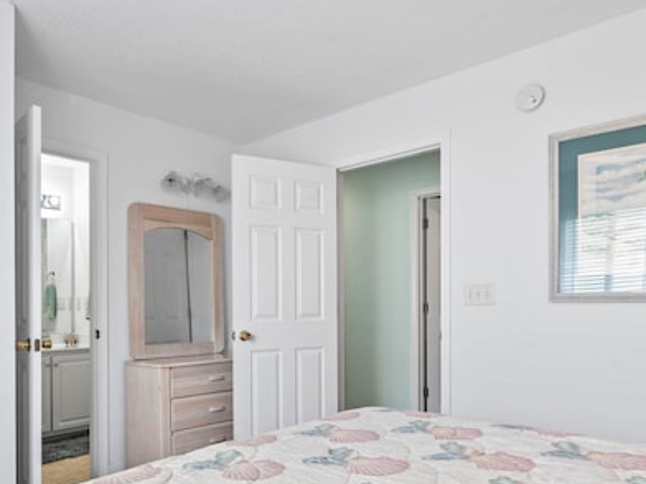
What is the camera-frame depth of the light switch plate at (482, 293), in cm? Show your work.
Opposite edges: (464, 294), (496, 294)
Physical size across the line of sight ≈ 18.1 cm
Apparent size = 496 − 464 = 32 px
Focal length ≈ 510 px
Distance = focal length × physical size / apparent size = 510 × 18.1 / 32 = 288.5 cm
